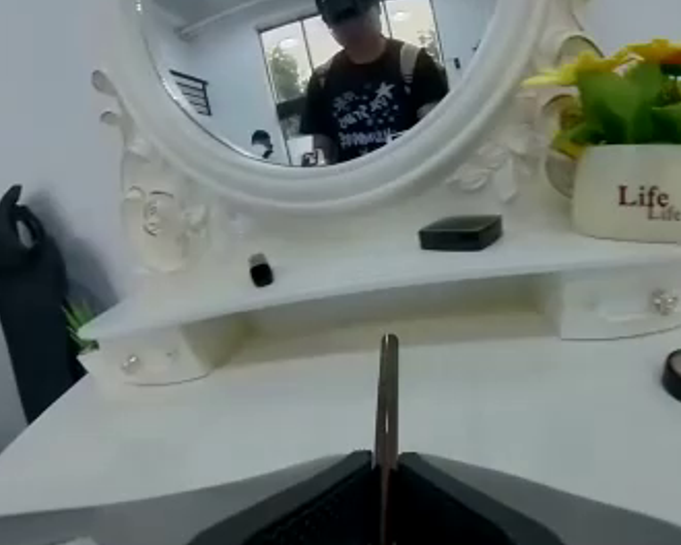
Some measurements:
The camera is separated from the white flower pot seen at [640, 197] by 16.6 cm.
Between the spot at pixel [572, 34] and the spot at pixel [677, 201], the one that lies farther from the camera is the spot at pixel [572, 34].
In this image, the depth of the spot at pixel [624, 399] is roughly 15.5 cm.
